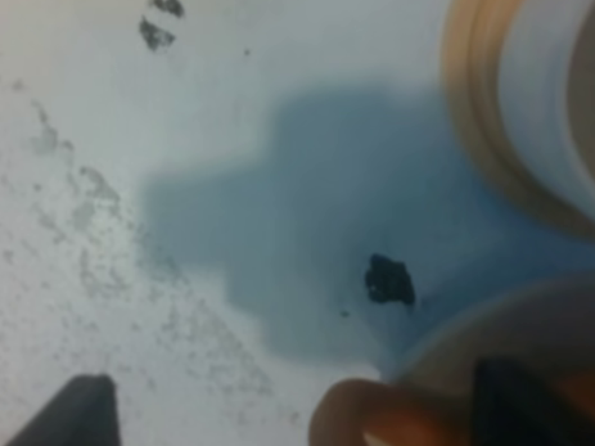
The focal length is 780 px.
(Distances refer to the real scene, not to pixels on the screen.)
The direct distance between pixel 37,327 and pixel 585,81 works out to 4.8in.
From where the picture was taken, pixel 446,22 is about 6.0in away.
The estimated depth of pixel 88,418 from the camera is 4.0in.
Pixel 585,81 is at a depth of 5.9in.
From where the picture was taken, pixel 138,393 is about 6.9in away.
